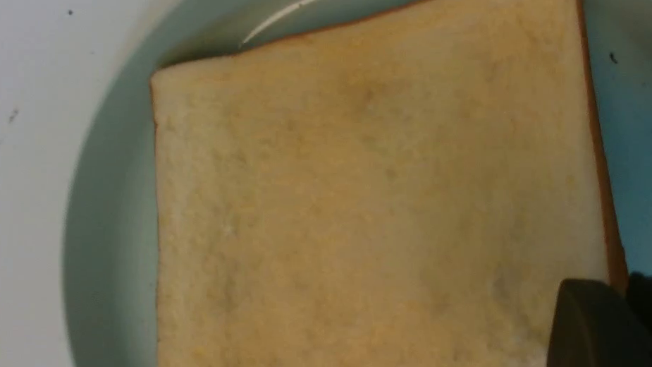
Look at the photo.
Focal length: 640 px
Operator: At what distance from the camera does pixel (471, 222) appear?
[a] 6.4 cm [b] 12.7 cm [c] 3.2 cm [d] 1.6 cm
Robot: b
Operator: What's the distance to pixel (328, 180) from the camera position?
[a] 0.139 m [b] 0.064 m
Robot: a
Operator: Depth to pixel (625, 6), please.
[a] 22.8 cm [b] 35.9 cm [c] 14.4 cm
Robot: c
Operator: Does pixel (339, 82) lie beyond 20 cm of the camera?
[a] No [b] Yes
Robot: a
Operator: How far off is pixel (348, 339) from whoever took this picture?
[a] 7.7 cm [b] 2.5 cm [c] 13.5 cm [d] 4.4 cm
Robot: c
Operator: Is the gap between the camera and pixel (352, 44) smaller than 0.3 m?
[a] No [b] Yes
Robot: b
